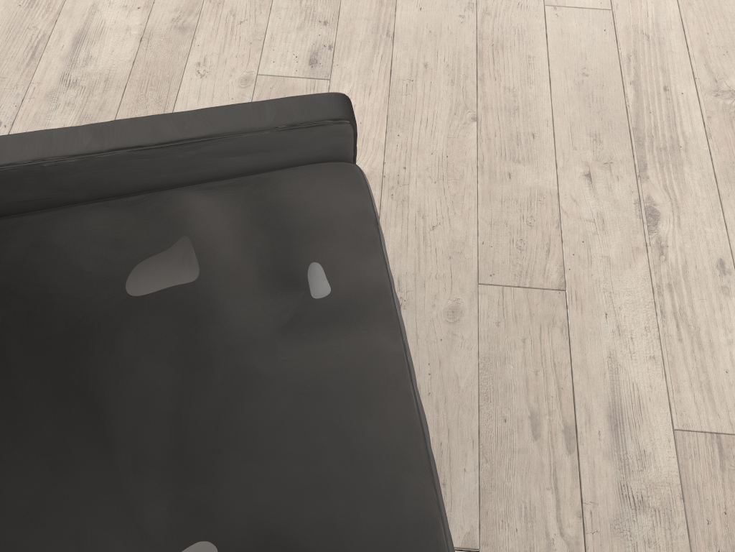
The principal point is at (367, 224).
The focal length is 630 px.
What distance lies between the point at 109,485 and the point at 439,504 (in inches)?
17.8

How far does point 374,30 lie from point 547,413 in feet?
4.01

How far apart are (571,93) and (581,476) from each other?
3.48ft

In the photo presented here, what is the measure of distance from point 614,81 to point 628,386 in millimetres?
916

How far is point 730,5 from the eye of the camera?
80.7 inches

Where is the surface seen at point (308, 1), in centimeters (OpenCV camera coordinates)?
(-19, -71, 203)

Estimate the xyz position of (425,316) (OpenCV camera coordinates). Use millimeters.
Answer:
(141, 221, 1533)

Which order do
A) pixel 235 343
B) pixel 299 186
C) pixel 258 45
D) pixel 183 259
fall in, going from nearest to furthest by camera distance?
pixel 235 343
pixel 183 259
pixel 299 186
pixel 258 45

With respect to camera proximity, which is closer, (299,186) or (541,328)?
(299,186)

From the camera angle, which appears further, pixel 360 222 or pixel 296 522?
pixel 360 222

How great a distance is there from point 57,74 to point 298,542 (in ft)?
5.17

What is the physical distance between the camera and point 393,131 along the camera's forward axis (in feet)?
5.87

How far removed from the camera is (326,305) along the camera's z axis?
980mm

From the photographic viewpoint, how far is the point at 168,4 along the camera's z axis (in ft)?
6.59

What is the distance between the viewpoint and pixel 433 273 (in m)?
1.59

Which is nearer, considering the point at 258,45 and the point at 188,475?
the point at 188,475

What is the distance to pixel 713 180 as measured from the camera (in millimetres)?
1732

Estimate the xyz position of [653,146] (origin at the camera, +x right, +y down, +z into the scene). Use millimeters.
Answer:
(803, -221, 1782)

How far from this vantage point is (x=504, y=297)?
1559mm

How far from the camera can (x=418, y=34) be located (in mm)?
1968

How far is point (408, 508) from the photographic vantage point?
860 millimetres

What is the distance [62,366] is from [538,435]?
986 millimetres

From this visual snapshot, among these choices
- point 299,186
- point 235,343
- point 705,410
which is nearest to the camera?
point 235,343
